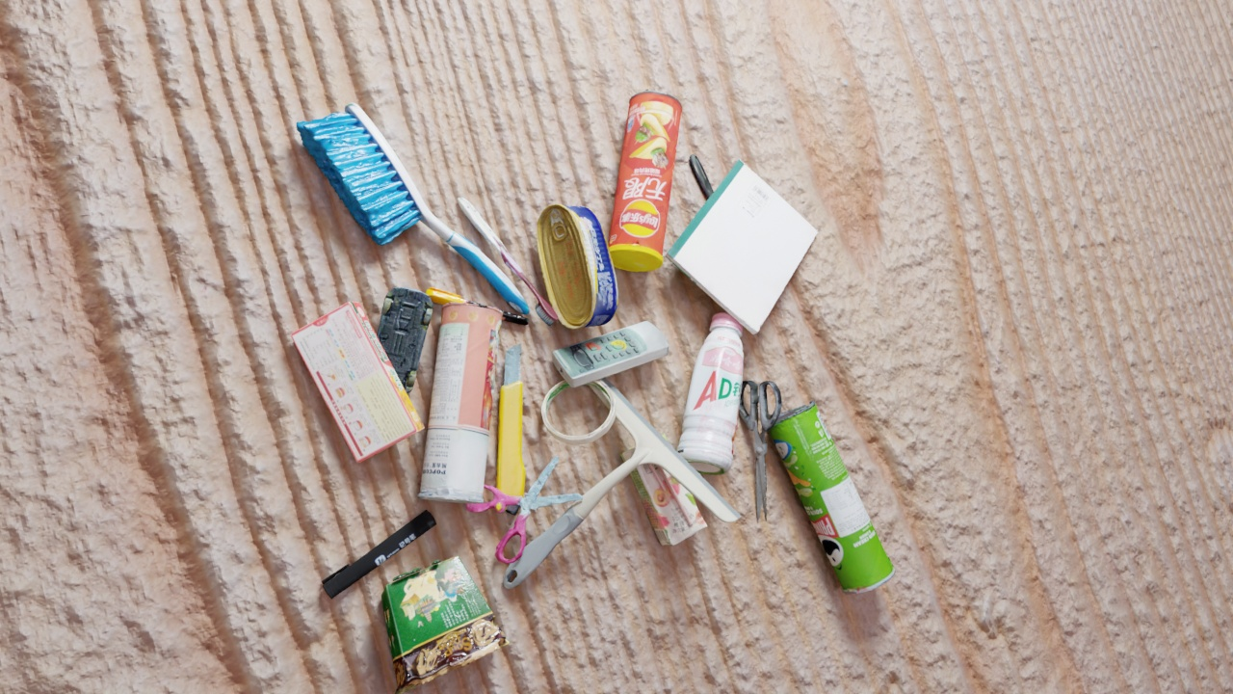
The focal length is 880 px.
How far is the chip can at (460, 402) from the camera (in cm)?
97.1
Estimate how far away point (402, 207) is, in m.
0.972
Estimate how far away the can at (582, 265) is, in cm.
103.7
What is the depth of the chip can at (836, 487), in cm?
110.3
